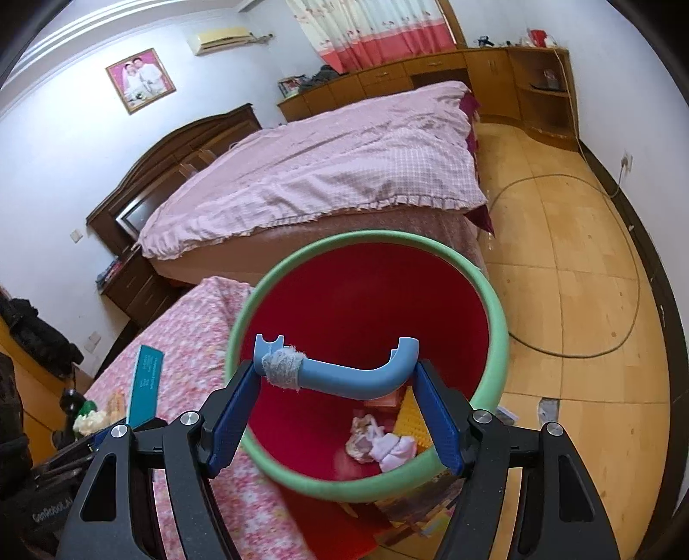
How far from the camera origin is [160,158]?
1.691 m

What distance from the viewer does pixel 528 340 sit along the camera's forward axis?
652 millimetres

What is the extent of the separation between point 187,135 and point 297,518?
2.728 metres

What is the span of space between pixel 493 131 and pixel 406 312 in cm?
242.0

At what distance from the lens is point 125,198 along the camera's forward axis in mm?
1510

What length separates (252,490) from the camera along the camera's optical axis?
0.158m

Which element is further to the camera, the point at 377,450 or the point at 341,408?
the point at 341,408

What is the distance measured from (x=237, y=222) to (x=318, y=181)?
0.357 meters

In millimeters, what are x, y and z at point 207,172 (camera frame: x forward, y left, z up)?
(1762, 1033, 964)

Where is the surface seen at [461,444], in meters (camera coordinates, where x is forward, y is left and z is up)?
(0.065, -0.037, -0.045)

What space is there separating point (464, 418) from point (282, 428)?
8.80 inches

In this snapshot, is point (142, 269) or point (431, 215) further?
point (142, 269)

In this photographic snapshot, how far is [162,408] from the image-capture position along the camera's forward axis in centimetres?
25.3

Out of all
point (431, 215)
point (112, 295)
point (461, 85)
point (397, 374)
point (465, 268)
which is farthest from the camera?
point (112, 295)

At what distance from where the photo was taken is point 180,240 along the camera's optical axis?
3.662 feet

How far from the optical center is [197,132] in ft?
6.317

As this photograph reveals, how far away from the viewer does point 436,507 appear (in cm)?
26.5

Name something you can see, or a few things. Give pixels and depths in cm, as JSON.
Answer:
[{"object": "bin", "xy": [499, 345], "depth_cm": 14.0}]
